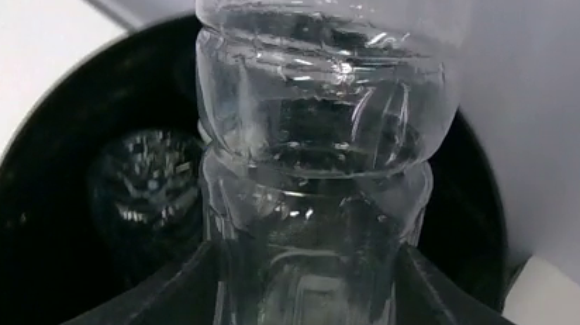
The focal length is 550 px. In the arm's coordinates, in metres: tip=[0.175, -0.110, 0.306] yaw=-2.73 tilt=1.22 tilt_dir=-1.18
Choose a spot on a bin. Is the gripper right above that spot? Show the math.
Bin: pixel (40, 227)
Going straight down, the gripper lands at: (304, 258)
Offset right in the image ≈ -0.100 m
Offset up in the image ≈ 0.023 m
Image right, in the arm's axes = (cos(yaw), sin(yaw)) = (cos(-2.73), sin(-2.73)) = (-0.916, -0.400)
Image up, in the arm's axes = (-sin(yaw), cos(yaw)) = (0.400, -0.916)
Move = offset right * image right + offset up * image up = -0.100 * (-0.916, -0.400) + 0.023 * (0.400, -0.916) = (0.101, 0.019) m
New position = tip + move = (0.175, -0.110) + (0.101, 0.019) = (0.276, -0.091) m
Length of the move = sqrt(0.101^2 + 0.019^2) = 0.103 m
Lined up (within 0.02 m)? 0.103 >= 0.02, so no
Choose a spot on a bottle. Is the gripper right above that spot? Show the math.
Bottle: pixel (314, 179)
Going straight down, the gripper lands at: (304, 258)
Offset right in the image ≈ 0.001 m
Offset up in the image ≈ 0.018 m
Image right, in the arm's axes = (cos(yaw), sin(yaw)) = (cos(-2.73), sin(-2.73)) = (-0.916, -0.400)
Image up, in the arm's axes = (-sin(yaw), cos(yaw)) = (0.400, -0.916)
Move = offset right * image right + offset up * image up = 0.001 * (-0.916, -0.400) + 0.018 * (0.400, -0.916) = (0.006, -0.017) m
New position = tip + move = (0.175, -0.110) + (0.006, -0.017) = (0.181, -0.127) m
Length of the move = sqrt(0.006^2 + (-0.017)^2) = 0.018 m
Lined up (within 0.02 m)? 0.018 < 0.02, so yes
